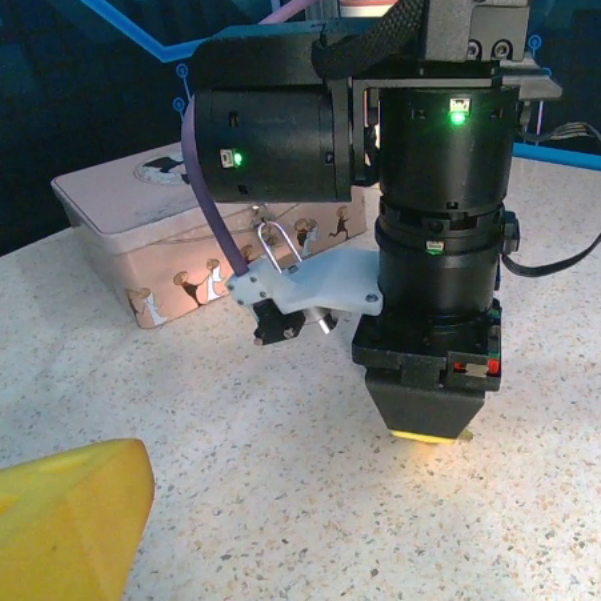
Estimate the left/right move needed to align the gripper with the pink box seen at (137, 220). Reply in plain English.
Just about 18.3 cm left.

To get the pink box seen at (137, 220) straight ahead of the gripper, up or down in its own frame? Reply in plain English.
Shift down.

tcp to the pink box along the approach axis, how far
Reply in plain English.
29.5 cm along the approach axis.

